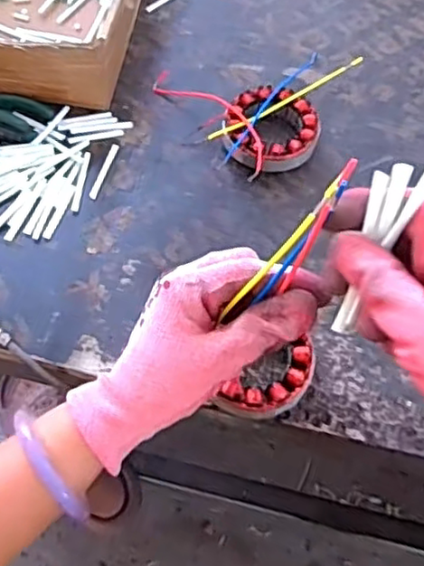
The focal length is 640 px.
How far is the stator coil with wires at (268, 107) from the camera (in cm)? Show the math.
Opposite edges: (154, 89), (363, 62)
True size ≈ 20.8 cm
Apparent size = √((363 - 154)² + (89 - 62)²) = 211 px
Distance = focal length × true size / apparent size = 640 × 20.8 / 211 = 63.1 cm
